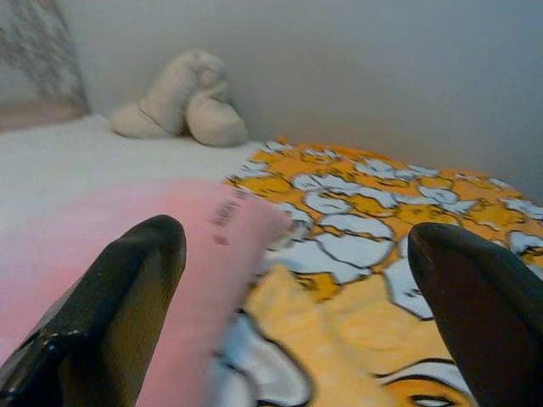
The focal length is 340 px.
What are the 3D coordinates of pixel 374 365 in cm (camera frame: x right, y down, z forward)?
(9.8, 15.6, 32.7)

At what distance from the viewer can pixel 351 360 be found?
0.943 feet

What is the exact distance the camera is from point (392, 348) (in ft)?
1.16

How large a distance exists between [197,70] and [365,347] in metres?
1.01

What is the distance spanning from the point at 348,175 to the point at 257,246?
2.071ft

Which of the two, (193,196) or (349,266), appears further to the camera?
(349,266)

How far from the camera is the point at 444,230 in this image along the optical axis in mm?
92

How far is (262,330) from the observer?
298mm

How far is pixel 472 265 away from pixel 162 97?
1192 millimetres

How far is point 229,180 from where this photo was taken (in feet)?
2.68

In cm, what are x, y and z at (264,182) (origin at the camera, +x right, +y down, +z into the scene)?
(-1.6, -4.4, 82.0)

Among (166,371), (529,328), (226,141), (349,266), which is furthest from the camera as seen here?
(226,141)

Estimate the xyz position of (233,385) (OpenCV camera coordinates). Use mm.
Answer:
(-27, 135, 254)

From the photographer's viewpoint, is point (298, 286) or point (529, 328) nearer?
point (529, 328)

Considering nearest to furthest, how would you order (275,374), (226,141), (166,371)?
(166,371) < (275,374) < (226,141)

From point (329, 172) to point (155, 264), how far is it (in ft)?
2.92

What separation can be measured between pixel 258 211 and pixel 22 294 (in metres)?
0.23

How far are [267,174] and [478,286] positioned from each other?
32.12 inches

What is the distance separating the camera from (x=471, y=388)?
78mm

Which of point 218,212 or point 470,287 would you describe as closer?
point 470,287

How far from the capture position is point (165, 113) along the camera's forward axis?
3.774 ft

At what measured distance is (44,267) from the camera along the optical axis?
22.3 cm

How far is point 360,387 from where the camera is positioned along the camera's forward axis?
25.9cm
